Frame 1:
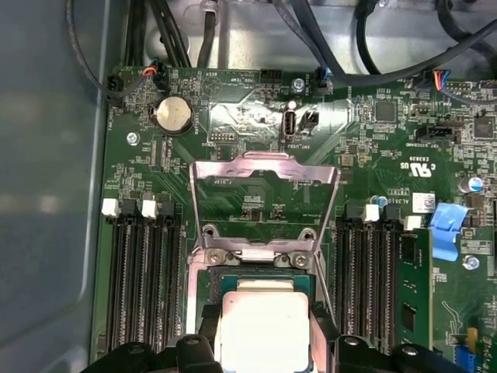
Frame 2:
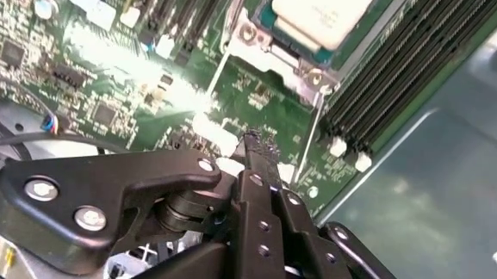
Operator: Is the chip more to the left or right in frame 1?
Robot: right
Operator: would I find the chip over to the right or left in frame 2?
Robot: left
